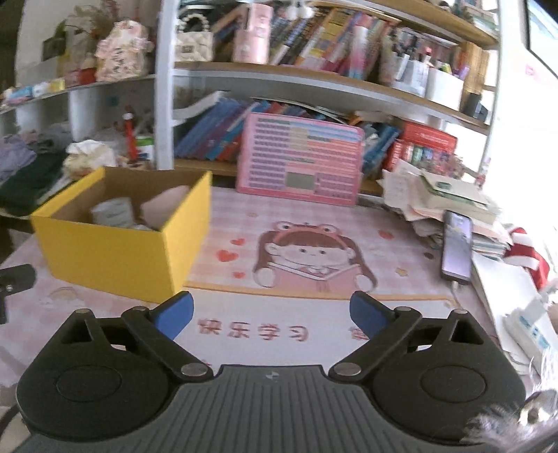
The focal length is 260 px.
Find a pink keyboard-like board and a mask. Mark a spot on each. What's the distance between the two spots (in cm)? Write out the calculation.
Pink keyboard-like board: pixel (300, 158), depth ≈ 64.8 cm
Mask: pixel (167, 205), depth ≈ 40.6 cm
Difference across the image ≈ 28.5 cm
Depth difference = 64.8 - 40.6 = 24.2 cm
Distance = sqrt(difference across the image^2 + depth difference^2) = sqrt(28.5^2 + 24.2^2) = 37.4 cm
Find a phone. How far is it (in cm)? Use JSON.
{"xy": [456, 244], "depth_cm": 43.7}
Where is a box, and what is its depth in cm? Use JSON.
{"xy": [115, 251], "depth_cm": 27.8}
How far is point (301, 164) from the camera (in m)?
0.650
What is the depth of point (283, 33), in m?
0.546
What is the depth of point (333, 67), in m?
0.582
